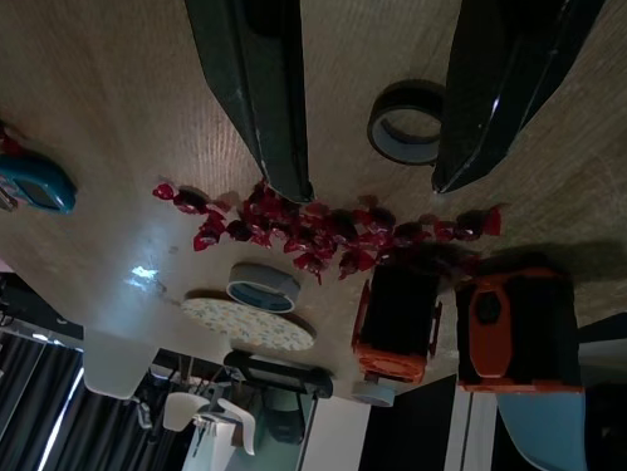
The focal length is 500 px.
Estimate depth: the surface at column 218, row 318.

72.4 cm

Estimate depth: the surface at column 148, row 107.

32.3 cm

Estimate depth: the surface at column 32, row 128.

38.4 cm

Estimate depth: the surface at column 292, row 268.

50.1 cm

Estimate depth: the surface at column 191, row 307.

69.2 cm

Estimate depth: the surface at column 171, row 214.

45.5 cm

